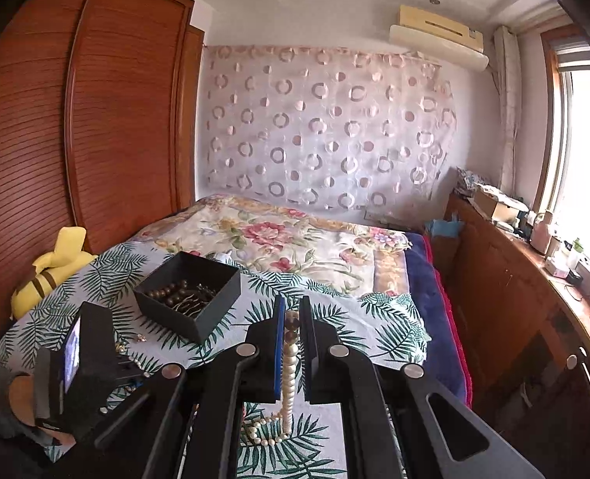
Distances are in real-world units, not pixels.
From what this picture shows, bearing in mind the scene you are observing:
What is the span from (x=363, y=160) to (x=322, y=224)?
2.898 ft

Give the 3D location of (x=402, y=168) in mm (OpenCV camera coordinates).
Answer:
(915, -605, 1842)

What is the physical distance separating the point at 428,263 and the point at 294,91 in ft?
5.59

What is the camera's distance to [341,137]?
1.89 metres

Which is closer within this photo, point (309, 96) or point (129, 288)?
point (129, 288)

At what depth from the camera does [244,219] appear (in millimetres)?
1382

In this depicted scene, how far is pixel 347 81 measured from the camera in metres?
1.66

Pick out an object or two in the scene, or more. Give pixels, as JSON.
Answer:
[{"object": "pearl necklace", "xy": [288, 374]}]

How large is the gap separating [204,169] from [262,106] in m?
0.88

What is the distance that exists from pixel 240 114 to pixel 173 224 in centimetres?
138.8

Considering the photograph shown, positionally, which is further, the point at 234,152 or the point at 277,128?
the point at 234,152

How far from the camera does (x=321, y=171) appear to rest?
6.731 ft

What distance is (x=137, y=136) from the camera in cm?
95.4

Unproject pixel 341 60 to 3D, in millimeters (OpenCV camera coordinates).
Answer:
(399, -1512, 1579)

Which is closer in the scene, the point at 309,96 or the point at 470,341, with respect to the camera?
the point at 470,341

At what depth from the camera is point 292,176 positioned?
2.13 meters

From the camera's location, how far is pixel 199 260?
39.2 cm

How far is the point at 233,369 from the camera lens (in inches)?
2.66
